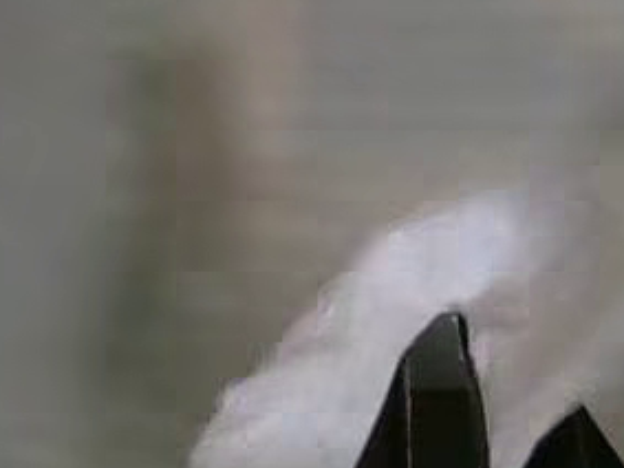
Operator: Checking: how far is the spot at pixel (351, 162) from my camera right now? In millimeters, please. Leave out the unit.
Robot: 800
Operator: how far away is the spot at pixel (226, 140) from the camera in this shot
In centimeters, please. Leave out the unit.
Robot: 83.1
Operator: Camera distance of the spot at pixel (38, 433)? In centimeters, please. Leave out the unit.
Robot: 84.9
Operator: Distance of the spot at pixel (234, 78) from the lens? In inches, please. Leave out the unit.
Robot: 33.0
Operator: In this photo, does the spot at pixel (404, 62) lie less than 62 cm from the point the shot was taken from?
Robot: No
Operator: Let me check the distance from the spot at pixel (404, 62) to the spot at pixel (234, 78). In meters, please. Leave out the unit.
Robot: 0.158
